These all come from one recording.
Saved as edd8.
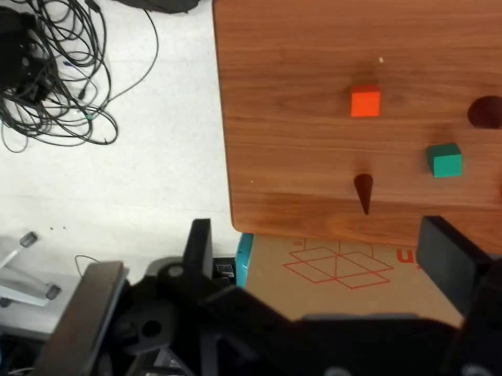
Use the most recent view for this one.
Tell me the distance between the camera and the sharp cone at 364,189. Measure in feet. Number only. 1.6
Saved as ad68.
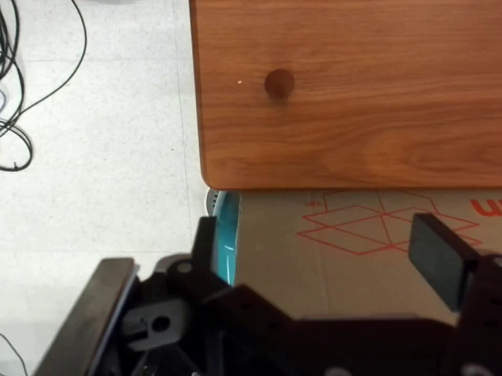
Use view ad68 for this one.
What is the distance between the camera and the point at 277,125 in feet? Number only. 1.1
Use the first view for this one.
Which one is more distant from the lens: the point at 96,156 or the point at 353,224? point at 96,156
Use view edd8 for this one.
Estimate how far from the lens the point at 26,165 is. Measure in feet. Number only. 5.6
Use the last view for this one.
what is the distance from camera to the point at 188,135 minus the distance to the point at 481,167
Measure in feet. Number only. 2.6
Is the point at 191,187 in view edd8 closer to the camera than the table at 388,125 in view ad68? No
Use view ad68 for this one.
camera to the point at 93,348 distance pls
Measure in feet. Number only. 0.3
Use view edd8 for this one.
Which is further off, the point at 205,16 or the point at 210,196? point at 210,196
